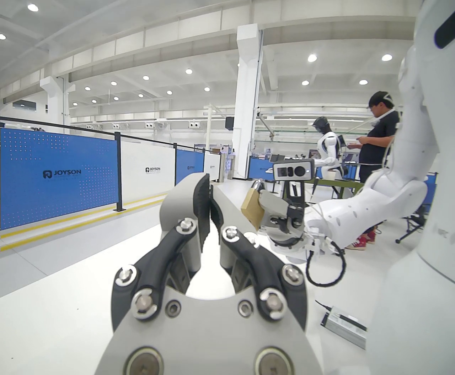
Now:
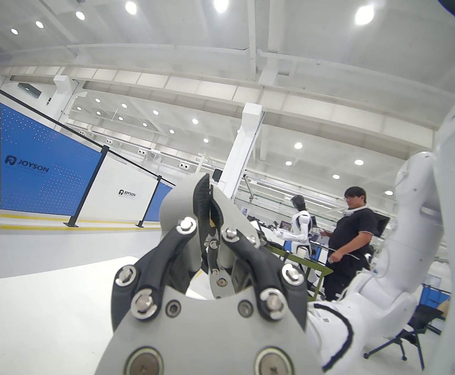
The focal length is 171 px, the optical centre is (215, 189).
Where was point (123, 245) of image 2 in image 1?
hidden
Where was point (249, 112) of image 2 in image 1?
[245, 37]
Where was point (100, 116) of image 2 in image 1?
[96, 104]
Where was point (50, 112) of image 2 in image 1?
[52, 118]
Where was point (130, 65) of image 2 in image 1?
[102, 37]
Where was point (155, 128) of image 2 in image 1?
[152, 95]
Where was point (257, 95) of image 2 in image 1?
[247, 13]
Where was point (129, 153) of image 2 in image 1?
[138, 131]
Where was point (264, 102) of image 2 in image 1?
[258, 18]
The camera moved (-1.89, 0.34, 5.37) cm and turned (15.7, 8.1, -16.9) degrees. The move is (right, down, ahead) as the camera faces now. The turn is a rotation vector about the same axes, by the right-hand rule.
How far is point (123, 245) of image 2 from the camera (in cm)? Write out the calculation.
Same point in image 1: hidden, so can't triangulate
Depth ≈ 240.1 cm
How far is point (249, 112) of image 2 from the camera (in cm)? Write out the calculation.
Same point in image 1: (245, 37)
Lens distortion: too large to triangulate
Depth ≈ 413.5 cm
